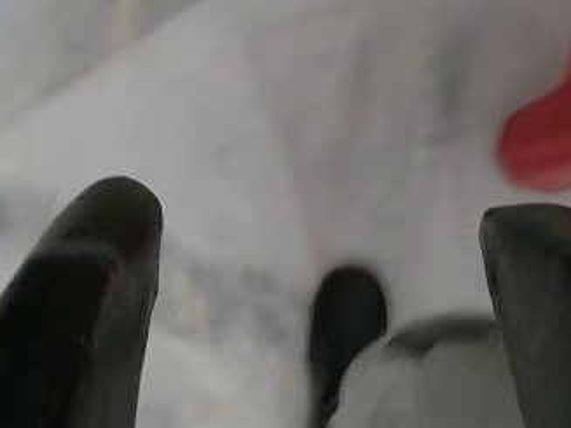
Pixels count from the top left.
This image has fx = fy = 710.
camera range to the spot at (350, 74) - 65.1cm
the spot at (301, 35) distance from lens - 65.1cm
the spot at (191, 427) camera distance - 64.0cm
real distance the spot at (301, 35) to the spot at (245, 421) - 35.6cm
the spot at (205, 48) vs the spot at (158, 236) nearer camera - The spot at (158, 236)
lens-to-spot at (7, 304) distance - 6.8cm
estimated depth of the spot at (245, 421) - 64.1cm
